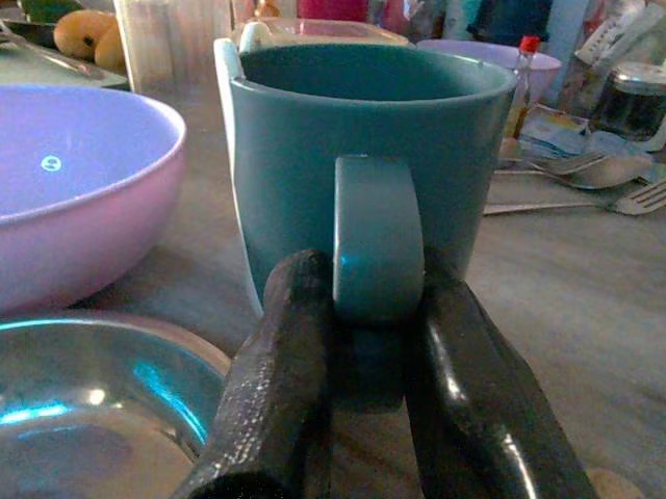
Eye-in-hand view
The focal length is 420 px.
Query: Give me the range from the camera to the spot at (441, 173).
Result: around 8.7 cm
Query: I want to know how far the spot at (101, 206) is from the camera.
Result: around 13.8 cm
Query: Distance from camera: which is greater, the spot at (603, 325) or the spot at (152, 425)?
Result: the spot at (603, 325)
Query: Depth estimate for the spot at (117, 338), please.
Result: around 13.2 cm
